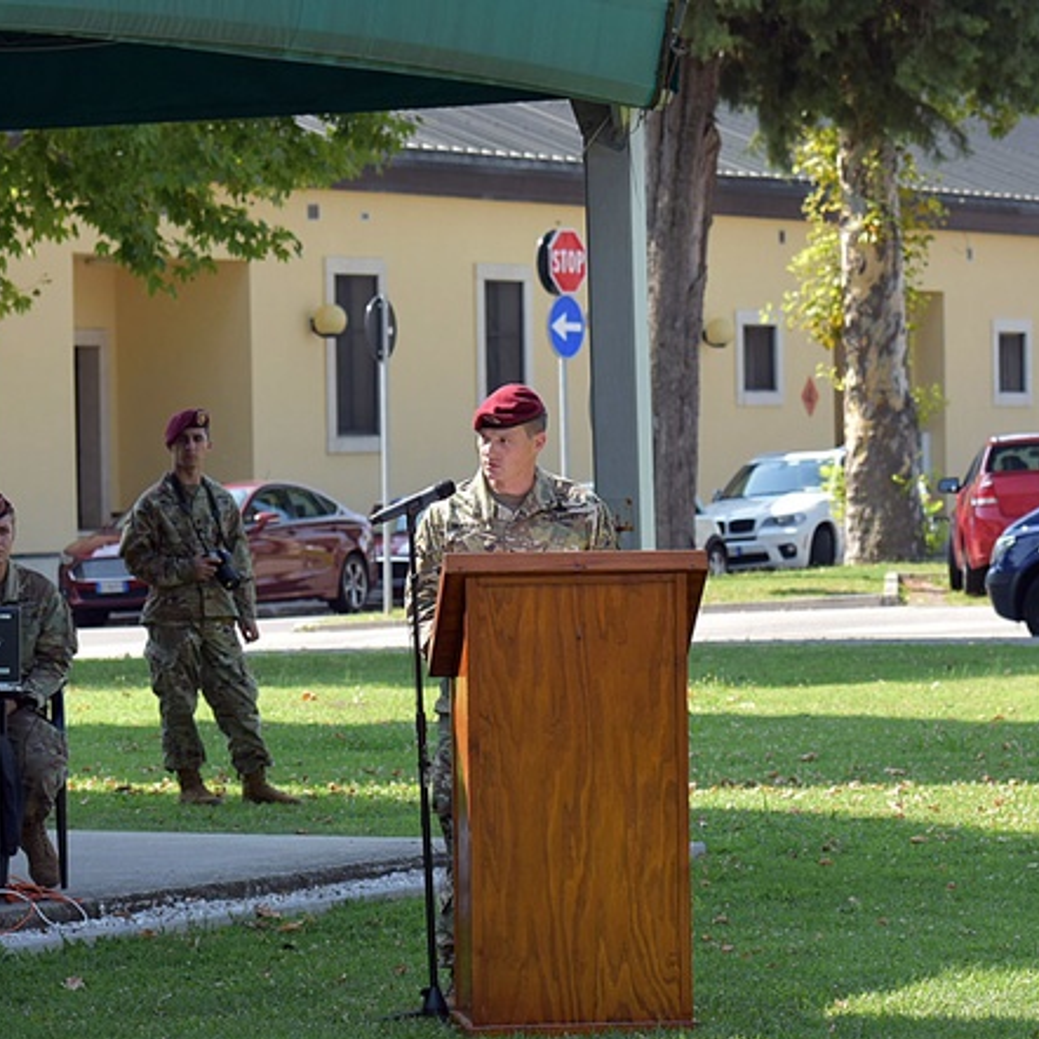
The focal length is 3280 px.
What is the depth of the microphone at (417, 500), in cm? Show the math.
Opposite edges: (369, 521), (455, 487)
True span across the line of sight ~ 26.6 cm
Span in the image = sqrt((455 - 369)**2 + (521 - 487)**2) = 92 px
Depth = focal length * true span / span in the image = 3280 * 26.6 / 92 = 948.3 cm
